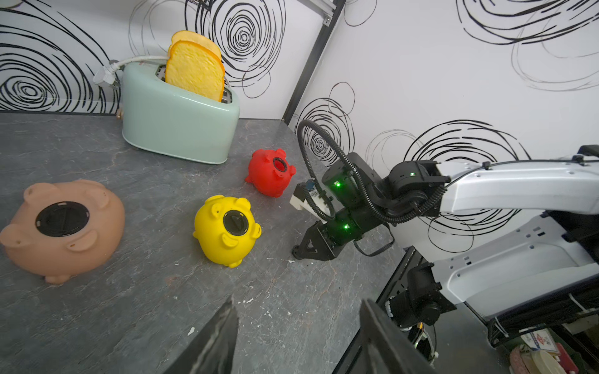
Hauling the mint-green toaster over to the red piggy bank, which side of the mint-green toaster is the trailing side, left or right? Return JSON. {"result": "left"}
Which edge should a side-to-side scan start from, right or left, if the red piggy bank is meant to come after the mint-green toaster? Return JSON. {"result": "left"}
